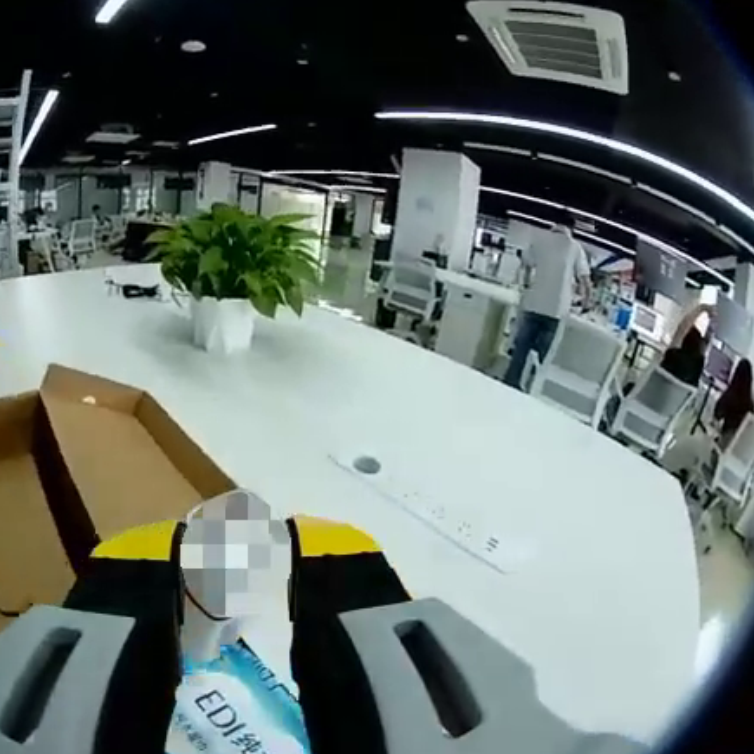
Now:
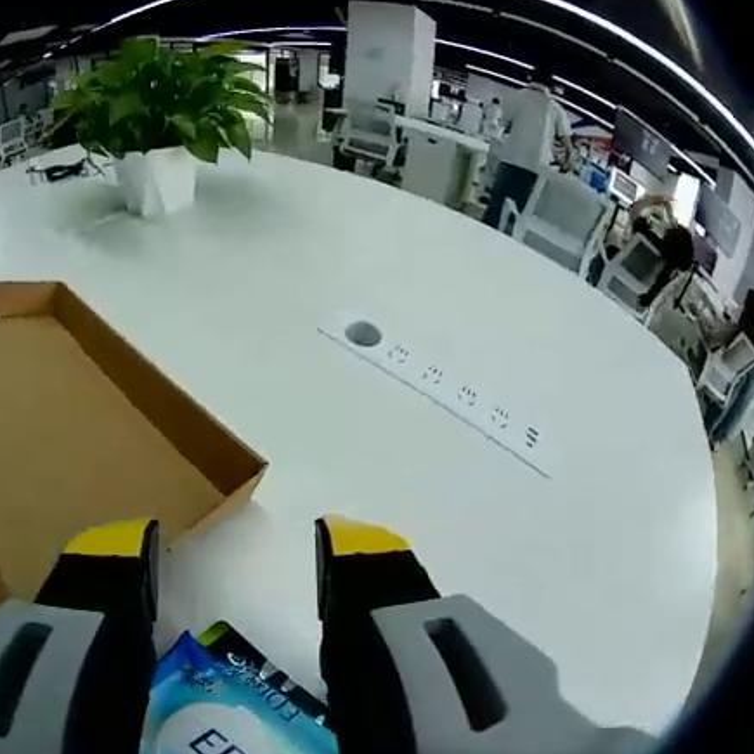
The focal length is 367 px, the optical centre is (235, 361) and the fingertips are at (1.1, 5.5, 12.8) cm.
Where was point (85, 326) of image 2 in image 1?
[161, 427]
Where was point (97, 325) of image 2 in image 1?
[172, 427]
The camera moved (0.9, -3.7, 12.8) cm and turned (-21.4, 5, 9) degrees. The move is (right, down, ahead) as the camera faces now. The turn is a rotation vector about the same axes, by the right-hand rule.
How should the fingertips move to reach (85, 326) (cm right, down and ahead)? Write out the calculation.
In image 1: (161, 427)
Lens distortion: too large to triangulate
Estimated depth ≈ 32.6 cm
Right of the camera ≈ -14.2 cm
Down from the camera ≈ -3.3 cm
From the fingertips = (right, down, depth) − fingertips = (-14.2, -3.3, 32.6) − (1.1, 5.5, 12.8) = (-15.3, -8.8, 19.8) cm
Between the fingers? no
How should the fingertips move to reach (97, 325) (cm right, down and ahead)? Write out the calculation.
In image 1: (172, 427)
Lens distortion: too large to triangulate
Estimated depth ≈ 31.3 cm
Right of the camera ≈ -12.4 cm
Down from the camera ≈ -3.3 cm
From the fingertips = (right, down, depth) − fingertips = (-12.4, -3.3, 31.3) − (1.1, 5.5, 12.8) = (-13.5, -8.8, 18.5) cm
Between the fingers? no
